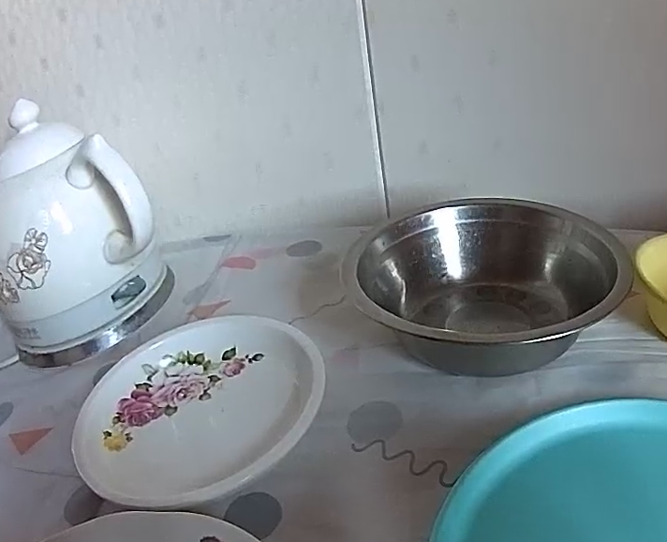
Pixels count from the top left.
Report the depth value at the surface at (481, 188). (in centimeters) 50
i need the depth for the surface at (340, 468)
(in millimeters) 282
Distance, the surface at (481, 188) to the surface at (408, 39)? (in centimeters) 15
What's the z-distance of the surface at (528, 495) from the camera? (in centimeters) 24
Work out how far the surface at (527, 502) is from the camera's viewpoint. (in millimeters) 238
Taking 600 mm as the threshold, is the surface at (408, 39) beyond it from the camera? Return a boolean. false
